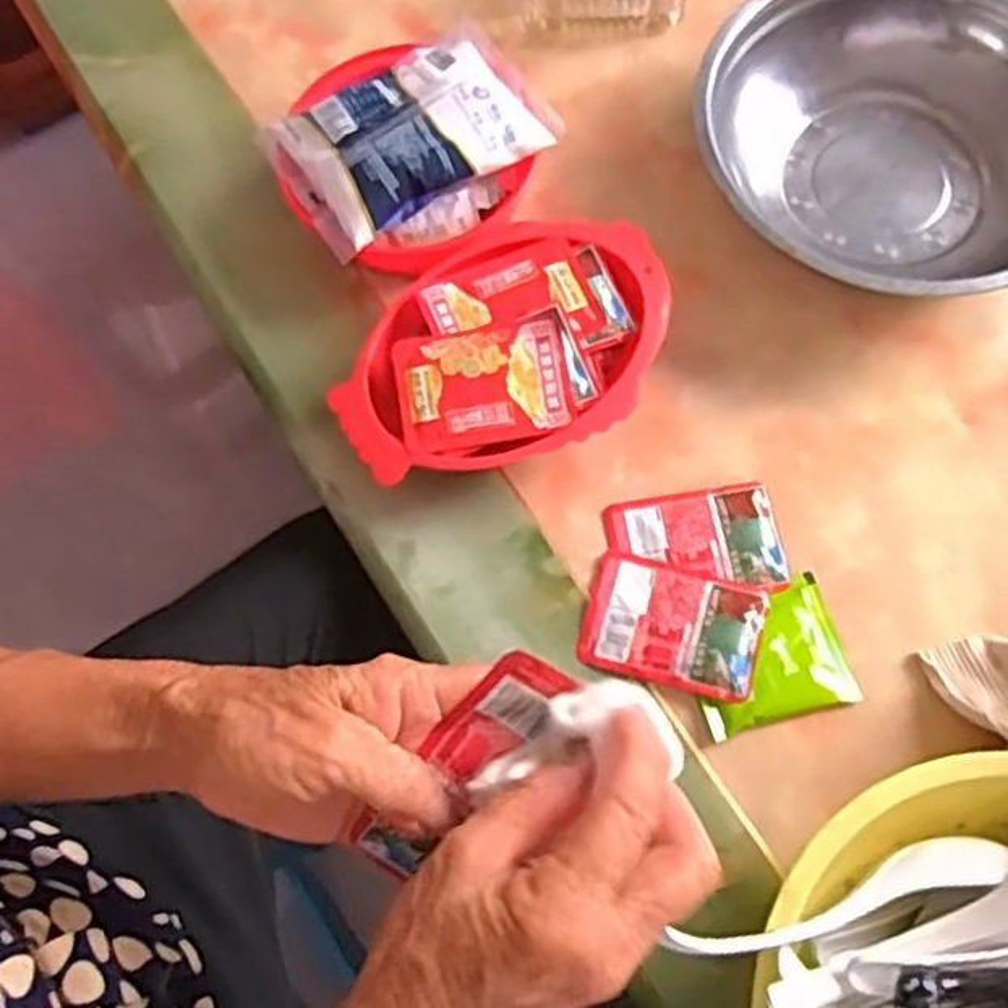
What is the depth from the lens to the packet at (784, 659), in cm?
57.3
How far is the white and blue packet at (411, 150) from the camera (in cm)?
65.5
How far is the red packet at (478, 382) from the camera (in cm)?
59.8
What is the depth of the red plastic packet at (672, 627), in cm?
58.0
